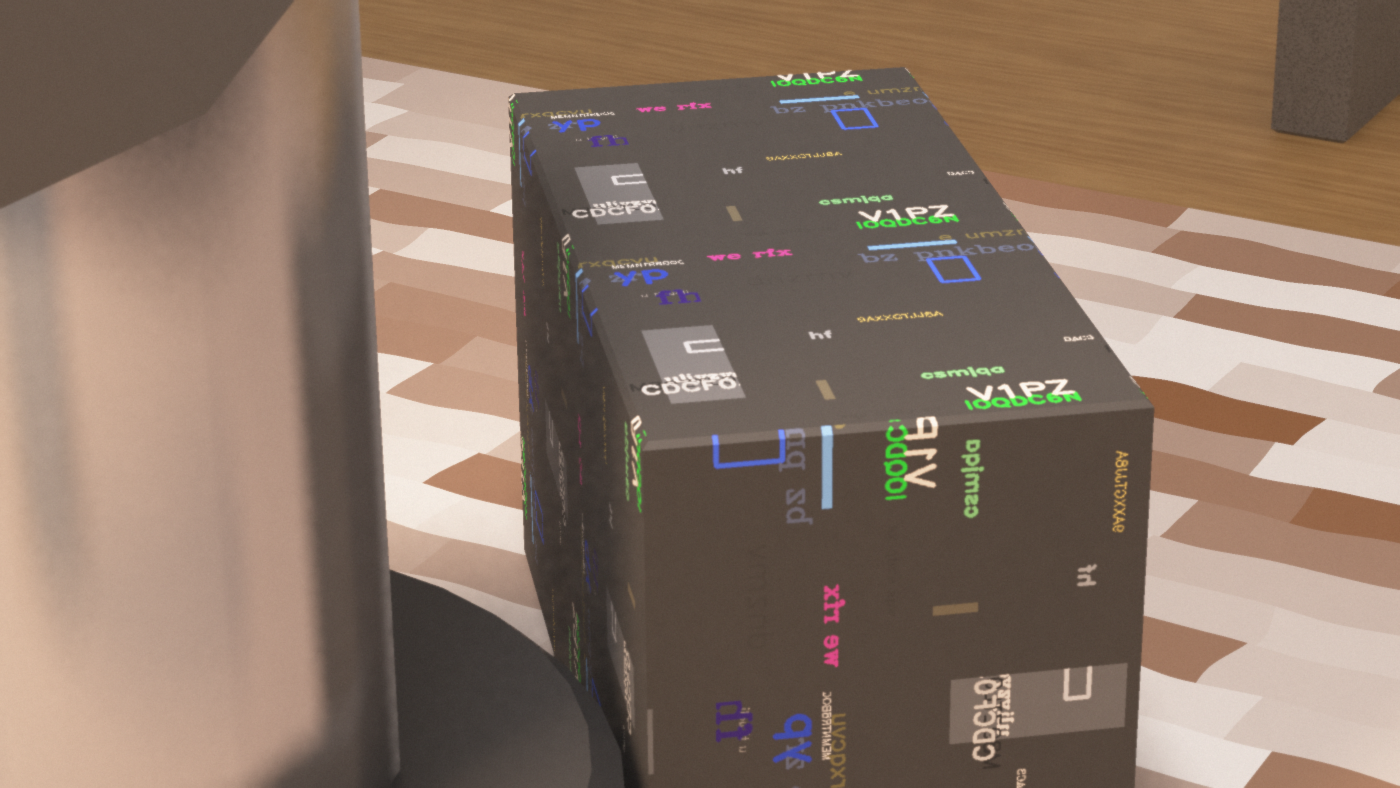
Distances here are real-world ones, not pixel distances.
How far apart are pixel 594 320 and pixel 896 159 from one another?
0.225 feet

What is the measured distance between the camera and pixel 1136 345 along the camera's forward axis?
598mm

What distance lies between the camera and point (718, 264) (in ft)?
1.41

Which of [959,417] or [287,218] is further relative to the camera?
[959,417]

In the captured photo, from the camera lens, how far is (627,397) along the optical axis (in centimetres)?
39.3

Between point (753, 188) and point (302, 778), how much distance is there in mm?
122

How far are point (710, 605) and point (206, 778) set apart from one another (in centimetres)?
6.5

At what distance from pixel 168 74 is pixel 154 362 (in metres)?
0.04

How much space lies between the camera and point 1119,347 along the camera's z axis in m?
0.60

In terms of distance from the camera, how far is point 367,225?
367 millimetres

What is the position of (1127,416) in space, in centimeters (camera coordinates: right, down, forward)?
(5.0, 0.3, 39.0)

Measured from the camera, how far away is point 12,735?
0.35 metres

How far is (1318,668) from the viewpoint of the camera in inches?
19.25

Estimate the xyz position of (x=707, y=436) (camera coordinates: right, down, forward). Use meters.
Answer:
(0.001, 0.005, 0.382)

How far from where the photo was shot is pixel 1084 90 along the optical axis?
271.1cm

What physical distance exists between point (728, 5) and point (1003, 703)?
2553 mm

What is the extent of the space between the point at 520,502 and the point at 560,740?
141 mm

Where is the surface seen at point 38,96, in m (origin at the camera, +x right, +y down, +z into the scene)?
(-0.061, -0.027, 0.305)

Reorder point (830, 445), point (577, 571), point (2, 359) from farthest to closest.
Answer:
1. point (577, 571)
2. point (830, 445)
3. point (2, 359)

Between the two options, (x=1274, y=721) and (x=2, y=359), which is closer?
(x=2, y=359)

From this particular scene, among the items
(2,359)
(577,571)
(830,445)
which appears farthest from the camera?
(577,571)

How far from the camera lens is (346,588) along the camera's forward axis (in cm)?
37.1
